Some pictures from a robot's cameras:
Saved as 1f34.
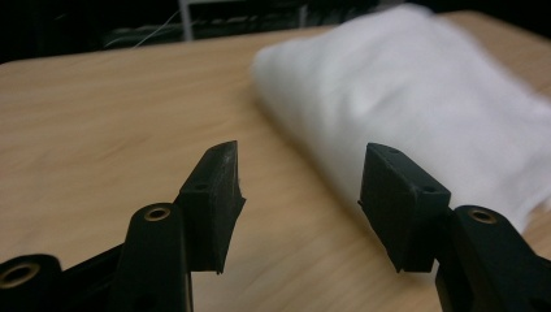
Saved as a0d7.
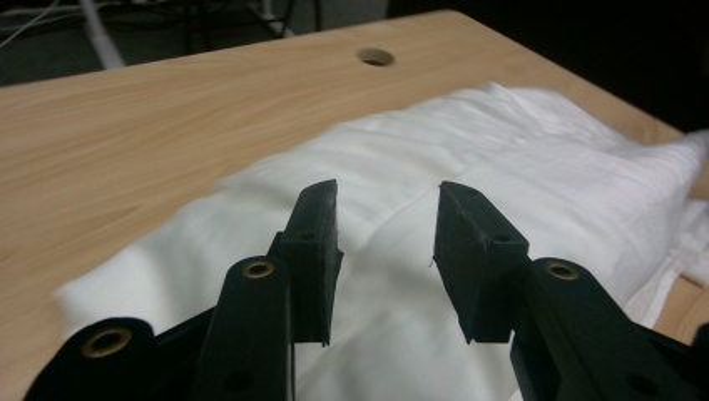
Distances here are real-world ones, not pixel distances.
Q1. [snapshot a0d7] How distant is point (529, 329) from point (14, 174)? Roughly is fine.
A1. 0.35 m.

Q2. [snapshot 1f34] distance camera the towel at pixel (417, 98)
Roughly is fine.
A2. 0.20 m.

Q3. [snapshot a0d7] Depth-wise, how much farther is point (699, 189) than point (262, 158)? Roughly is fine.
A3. 0.05 m.

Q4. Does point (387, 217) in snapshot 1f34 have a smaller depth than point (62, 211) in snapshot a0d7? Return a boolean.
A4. True

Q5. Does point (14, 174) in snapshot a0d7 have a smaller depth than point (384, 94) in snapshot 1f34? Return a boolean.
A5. False

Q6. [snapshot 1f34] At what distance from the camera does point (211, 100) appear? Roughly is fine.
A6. 0.31 m.

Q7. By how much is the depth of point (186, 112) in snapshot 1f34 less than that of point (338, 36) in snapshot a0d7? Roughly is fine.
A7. 0.21 m.

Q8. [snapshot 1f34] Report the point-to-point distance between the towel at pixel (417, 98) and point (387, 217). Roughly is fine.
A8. 0.14 m.

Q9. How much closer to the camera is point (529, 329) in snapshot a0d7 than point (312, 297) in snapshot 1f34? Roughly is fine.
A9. 0.10 m.

